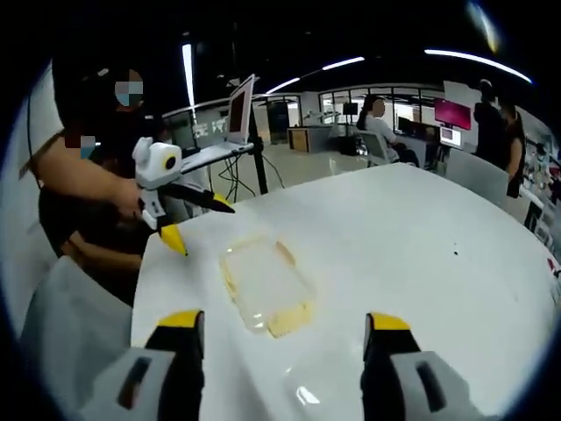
is the point at (366, 360) nearer to camera compared to the tabletop @ (421, 238) Answer: yes
is the point at (238, 346) nearer to camera compared to the point at (327, 154) Answer: yes
is the point at (353, 246) nearer to camera compared to the point at (337, 294) Answer: no
is the point at (150, 248) nearer to camera compared to the point at (223, 289) Answer: no
